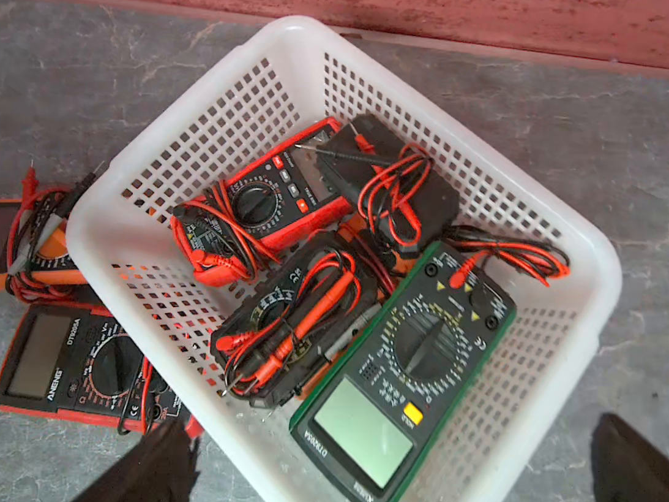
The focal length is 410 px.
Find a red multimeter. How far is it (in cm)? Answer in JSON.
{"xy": [284, 200], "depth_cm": 36.2}
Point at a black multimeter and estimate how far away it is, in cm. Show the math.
Location: (365, 427)
Edge pixels: (358, 338), (451, 412)
Span in the image = sqrt((451 - 358)^2 + (412 - 338)^2) = 119 px
True span ≈ 7.9 cm
Distance from the camera = focal length * true span / span in the image = 410 * 7.9 / 119 = 27.2 cm
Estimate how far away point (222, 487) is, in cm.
34.5
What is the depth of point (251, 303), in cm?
30.1
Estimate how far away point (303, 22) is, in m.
0.364
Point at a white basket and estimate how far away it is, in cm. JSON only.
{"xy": [296, 75], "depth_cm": 39.7}
